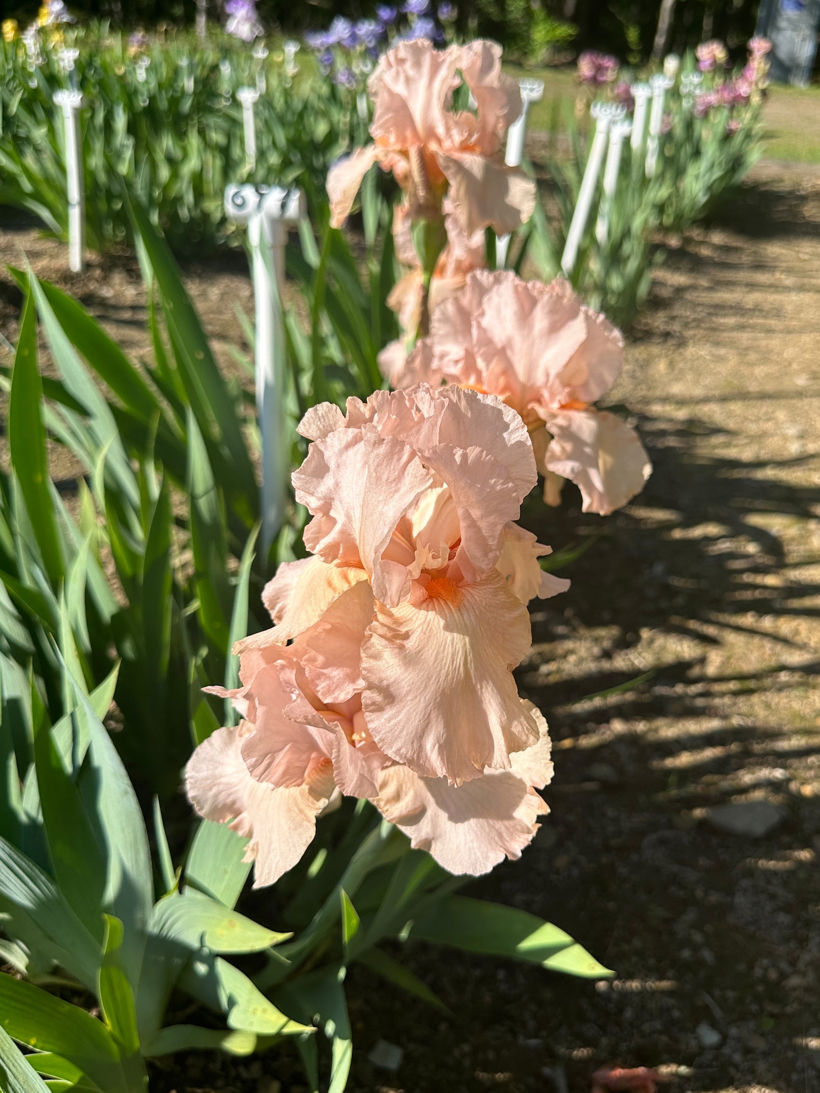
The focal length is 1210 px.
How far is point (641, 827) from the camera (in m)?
1.207
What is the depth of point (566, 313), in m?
0.906
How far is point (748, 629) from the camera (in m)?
1.507
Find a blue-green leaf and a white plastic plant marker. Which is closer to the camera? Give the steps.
Blue-green leaf: at (33, 445), depth ≈ 99.6 cm
White plastic plant marker: at (271, 344), depth ≈ 114.8 cm
Compare the depths: 99.6 < 114.8
Answer: blue-green leaf
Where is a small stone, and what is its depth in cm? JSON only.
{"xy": [747, 818], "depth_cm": 122.0}
